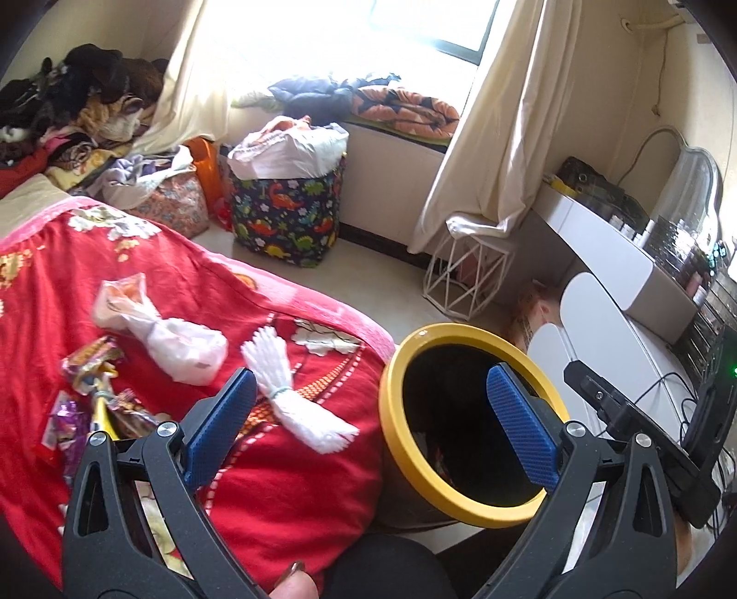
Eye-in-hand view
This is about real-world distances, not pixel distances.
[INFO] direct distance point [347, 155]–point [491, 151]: 0.700 m.
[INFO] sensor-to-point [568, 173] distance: 1.024 m.
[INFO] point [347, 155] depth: 1.316 m.
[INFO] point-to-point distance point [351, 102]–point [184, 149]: 0.876 m.
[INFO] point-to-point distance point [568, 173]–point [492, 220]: 0.491 m.
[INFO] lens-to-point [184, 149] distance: 1.073 m.
